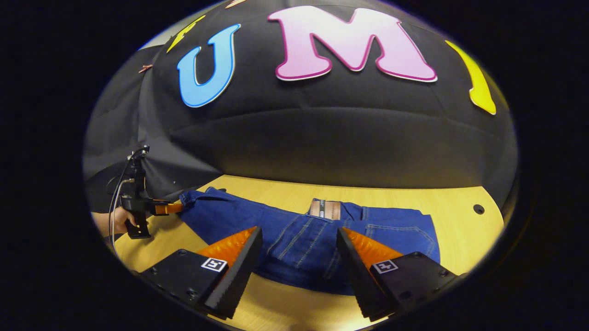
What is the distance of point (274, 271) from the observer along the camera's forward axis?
0.633ft

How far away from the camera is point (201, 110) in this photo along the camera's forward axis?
428 mm

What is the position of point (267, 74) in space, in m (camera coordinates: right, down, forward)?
(-0.069, -0.265, 0.287)

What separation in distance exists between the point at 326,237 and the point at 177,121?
0.81m

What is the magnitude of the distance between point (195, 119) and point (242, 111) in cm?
27.0

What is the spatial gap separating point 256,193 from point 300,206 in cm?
18.5

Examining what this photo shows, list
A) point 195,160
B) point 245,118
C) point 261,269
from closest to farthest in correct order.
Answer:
point 261,269 → point 245,118 → point 195,160

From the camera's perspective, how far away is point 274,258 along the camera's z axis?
211 mm

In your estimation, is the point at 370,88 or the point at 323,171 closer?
the point at 370,88

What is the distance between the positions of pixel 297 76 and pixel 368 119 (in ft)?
0.64

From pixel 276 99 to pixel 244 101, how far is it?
0.340 ft

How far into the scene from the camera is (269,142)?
434mm

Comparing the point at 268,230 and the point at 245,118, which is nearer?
the point at 268,230

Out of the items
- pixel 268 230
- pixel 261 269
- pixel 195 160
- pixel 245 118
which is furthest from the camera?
pixel 195 160

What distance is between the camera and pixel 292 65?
0.26m

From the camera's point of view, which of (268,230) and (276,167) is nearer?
(268,230)

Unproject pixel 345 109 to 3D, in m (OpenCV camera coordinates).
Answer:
(0.113, -0.153, 0.293)

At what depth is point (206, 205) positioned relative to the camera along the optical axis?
1.375 feet

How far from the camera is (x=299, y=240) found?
0.24 metres

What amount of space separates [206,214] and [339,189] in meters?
0.43

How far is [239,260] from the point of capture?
79mm

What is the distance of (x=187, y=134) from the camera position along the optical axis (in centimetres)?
56.6

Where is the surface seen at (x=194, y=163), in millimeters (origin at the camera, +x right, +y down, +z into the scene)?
(-564, -36, 684)
